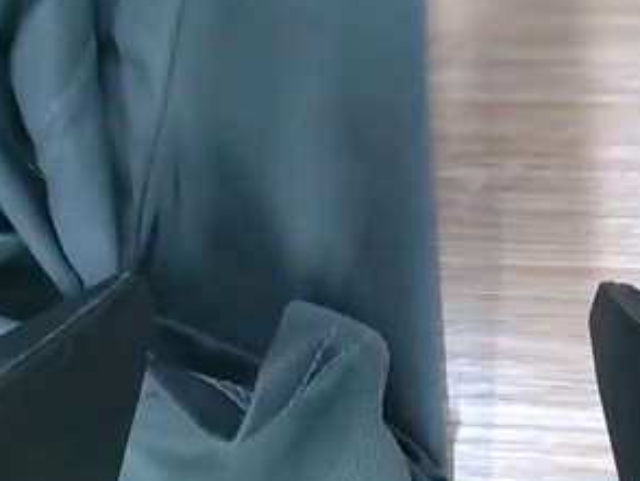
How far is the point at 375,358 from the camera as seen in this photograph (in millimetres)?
188

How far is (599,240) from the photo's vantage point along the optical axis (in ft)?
0.62

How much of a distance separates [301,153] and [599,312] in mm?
81

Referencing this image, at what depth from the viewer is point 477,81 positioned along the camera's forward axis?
187 millimetres

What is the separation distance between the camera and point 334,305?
0.20 m

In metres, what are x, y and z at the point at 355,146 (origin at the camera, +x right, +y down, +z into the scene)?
(0.008, -0.022, 0.195)

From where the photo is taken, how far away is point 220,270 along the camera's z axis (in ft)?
0.69

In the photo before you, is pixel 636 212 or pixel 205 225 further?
pixel 205 225

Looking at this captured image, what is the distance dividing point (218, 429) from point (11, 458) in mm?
100

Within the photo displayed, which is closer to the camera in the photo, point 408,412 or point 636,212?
point 636,212

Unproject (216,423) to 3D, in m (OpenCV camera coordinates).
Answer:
(-0.023, 0.041, 0.199)

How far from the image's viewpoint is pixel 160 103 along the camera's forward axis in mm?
200

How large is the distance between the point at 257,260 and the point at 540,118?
0.07 meters

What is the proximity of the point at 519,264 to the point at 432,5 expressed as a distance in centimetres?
6.2

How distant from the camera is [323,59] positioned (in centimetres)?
19.2

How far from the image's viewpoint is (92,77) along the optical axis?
7.63 inches

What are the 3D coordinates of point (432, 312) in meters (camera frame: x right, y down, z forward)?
(0.027, 0.017, 0.201)

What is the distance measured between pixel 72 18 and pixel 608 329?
0.426 ft

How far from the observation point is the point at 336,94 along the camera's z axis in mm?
193
